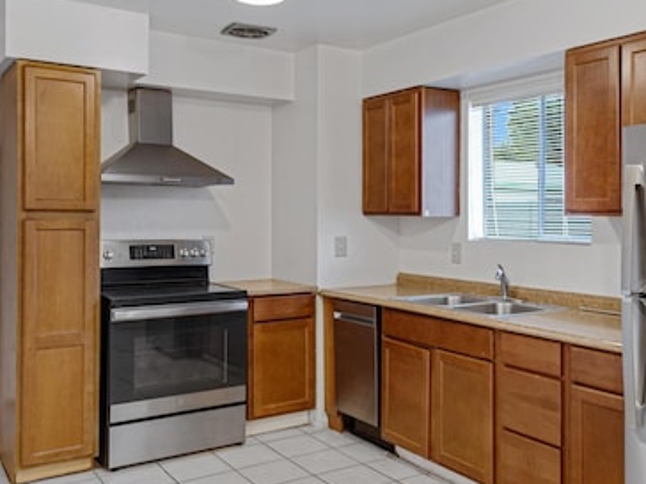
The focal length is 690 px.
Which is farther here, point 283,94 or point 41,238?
point 283,94

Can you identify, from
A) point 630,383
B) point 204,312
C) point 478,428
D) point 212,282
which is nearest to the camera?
point 630,383

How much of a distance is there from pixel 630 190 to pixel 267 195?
3.04m

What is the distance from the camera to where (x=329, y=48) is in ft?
14.4

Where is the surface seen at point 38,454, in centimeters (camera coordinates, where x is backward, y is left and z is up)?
(-356, 140, -105)

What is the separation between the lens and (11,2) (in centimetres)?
343

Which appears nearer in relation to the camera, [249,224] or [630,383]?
[630,383]

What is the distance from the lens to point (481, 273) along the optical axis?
13.3 ft

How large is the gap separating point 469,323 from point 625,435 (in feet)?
3.44

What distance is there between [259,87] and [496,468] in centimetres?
273

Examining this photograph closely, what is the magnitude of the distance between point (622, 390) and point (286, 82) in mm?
2956

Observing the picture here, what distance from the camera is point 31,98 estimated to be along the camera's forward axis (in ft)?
11.4

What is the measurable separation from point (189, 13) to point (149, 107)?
68 cm

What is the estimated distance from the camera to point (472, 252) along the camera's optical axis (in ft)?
13.6

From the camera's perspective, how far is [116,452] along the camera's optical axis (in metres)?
3.70

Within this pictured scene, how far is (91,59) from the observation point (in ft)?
11.9

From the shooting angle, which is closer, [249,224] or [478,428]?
[478,428]

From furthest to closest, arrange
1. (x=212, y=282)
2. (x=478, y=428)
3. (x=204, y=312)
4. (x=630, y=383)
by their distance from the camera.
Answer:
(x=212, y=282), (x=204, y=312), (x=478, y=428), (x=630, y=383)

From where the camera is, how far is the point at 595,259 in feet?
11.0

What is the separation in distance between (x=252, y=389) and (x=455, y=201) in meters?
1.66

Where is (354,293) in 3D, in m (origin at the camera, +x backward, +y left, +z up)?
(-4.13, -0.19, -0.30)

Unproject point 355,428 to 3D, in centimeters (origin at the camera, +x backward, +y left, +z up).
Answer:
(-425, -21, -113)

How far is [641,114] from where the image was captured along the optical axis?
8.91ft
